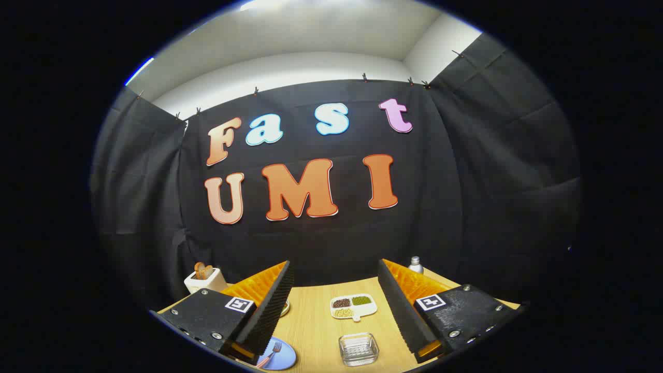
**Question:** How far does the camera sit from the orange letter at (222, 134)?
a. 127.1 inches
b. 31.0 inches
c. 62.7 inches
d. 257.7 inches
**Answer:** b

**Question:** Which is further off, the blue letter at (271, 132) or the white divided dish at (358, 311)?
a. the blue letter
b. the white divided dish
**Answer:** a

